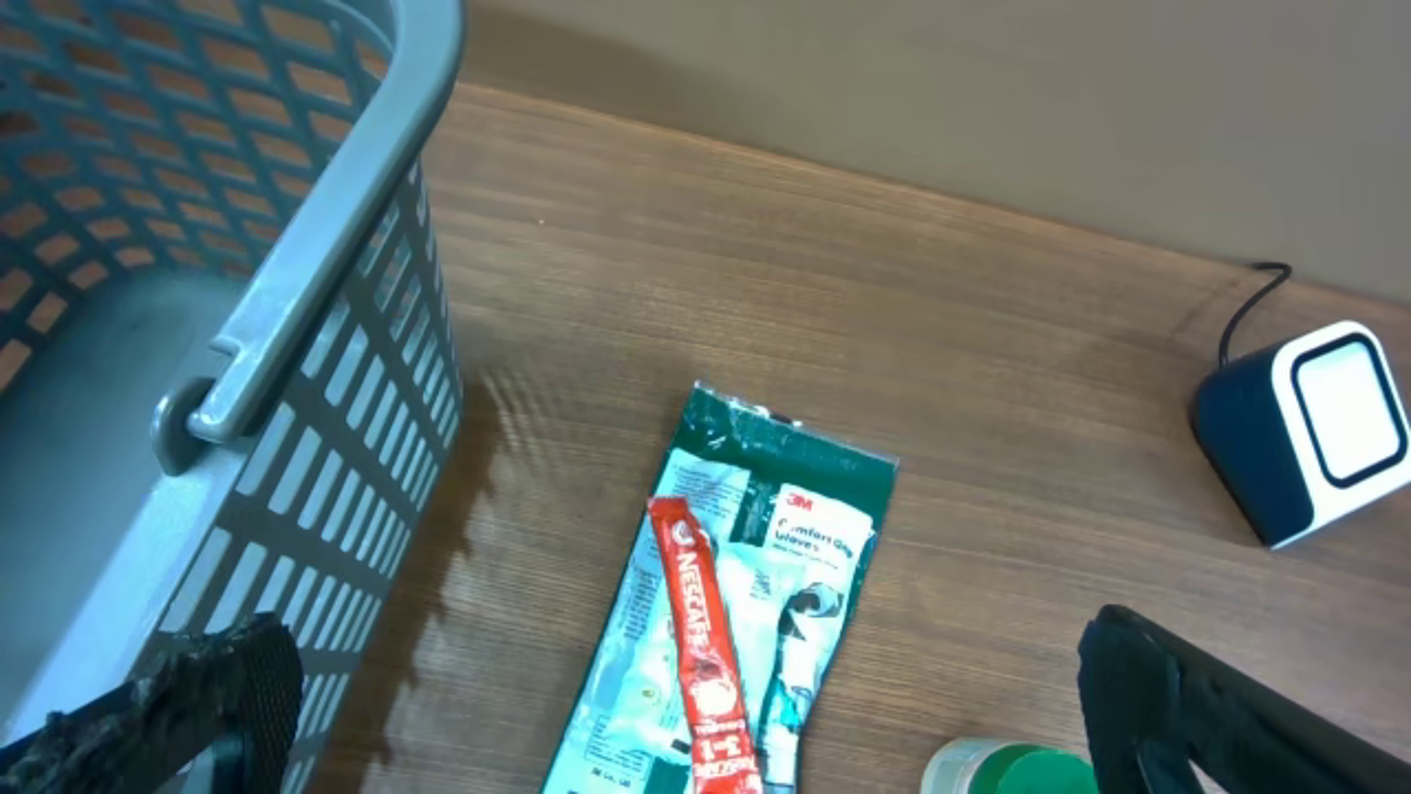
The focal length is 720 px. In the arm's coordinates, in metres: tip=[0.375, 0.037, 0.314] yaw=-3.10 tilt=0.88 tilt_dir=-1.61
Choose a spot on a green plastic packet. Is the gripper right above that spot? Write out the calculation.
Green plastic packet: pixel (785, 492)
Where the gripper would land: (648, 699)
Offset right in the picture ≈ 0.079 m
Offset up in the picture ≈ 0.116 m
Picture right, in the arm's axes = (cos(yaw), sin(yaw)) = (cos(-3.10), sin(-3.10)) = (-0.999, -0.042)
Picture up, in the arm's axes = (-sin(yaw), cos(yaw)) = (0.042, -0.999)
Move = offset right × picture right + offset up × picture up = 0.079 × (-0.999, -0.042) + 0.116 × (0.042, -0.999) = (-0.074, -0.119) m
New position = tip + move = (0.375, 0.037) + (-0.074, -0.119) = (0.301, -0.082) m
Length of the move = √((-0.074)² + (-0.119)²) = 0.140 m
Lined up (within 0.02 m)? 0.140 ≥ 0.02, so no
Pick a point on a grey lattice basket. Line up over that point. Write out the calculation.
Grey lattice basket: pixel (232, 373)
Where the gripper would land: (648, 699)
Offset right in the picture ≈ -0.096 m
Offset up in the picture ≈ 0.058 m
Picture right, in the arm's axes = (cos(yaw), sin(yaw)) = (cos(-3.10), sin(-3.10)) = (-0.999, -0.042)
Picture up, in the arm's axes = (-sin(yaw), cos(yaw)) = (0.042, -0.999)
Move = offset right × picture right + offset up × picture up = -0.096 × (-0.999, -0.042) + 0.058 × (0.042, -0.999) = (0.098, -0.054) m
New position = tip + move = (0.375, 0.037) + (0.098, -0.054) = (0.473, -0.017) m
Length of the move = √(0.098² + (-0.054)²) = 0.112 m
Already lined up (within 0.02 m)? 0.112 ≥ 0.02, so no
